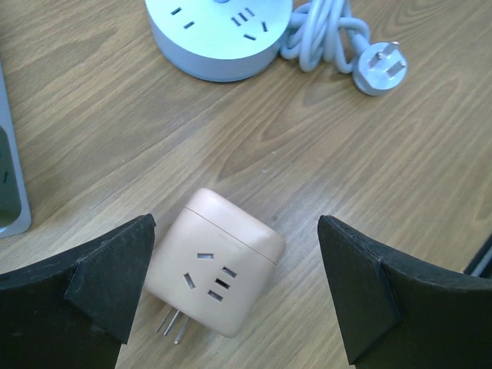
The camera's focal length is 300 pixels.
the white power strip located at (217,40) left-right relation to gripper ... left
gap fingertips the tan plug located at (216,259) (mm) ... 21
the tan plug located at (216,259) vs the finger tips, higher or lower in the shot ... lower
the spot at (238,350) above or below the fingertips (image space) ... below
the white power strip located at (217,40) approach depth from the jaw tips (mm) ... 117
